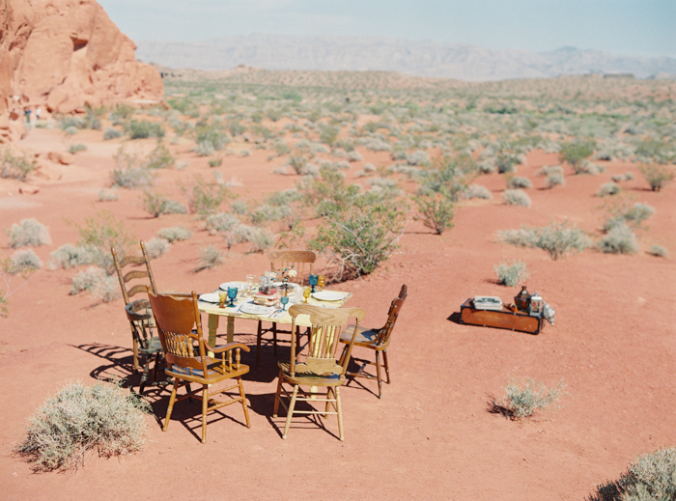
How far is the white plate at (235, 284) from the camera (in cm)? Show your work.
Endpoints: (219, 284), (248, 287)
Physical size ≈ 31.7 cm
Size in pixels = √((248 − 219)² + (287 − 284)²) = 29 px
Focal length ≈ 530 px
Depth = focal length × physical size / size in pixels = 530 × 31.7 / 29 = 579.3 cm
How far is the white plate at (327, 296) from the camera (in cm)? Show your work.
Endpoints: (312, 294), (345, 297)
Physical size ≈ 35.7 cm
Size in pixels = √((345 − 312)² + (297 − 294)²) = 33 px
Depth = focal length × physical size / size in pixels = 530 × 35.7 / 33 = 573.4 cm
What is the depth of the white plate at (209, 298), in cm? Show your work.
Endpoints: (199, 297), (219, 297)
Physical size ≈ 21.3 cm
Size in pixels = 219 − 199 = 20 px
Depth = focal length × physical size / size in pixels = 530 × 21.3 / 20 = 564.5 cm
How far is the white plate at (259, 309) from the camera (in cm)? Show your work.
Endpoints: (239, 307), (275, 311)
Physical size ≈ 35.4 cm
Size in pixels = √((275 − 239)² + (311 − 307)²) = 36 px
Depth = focal length × physical size / size in pixels = 530 × 35.4 / 36 = 521.2 cm
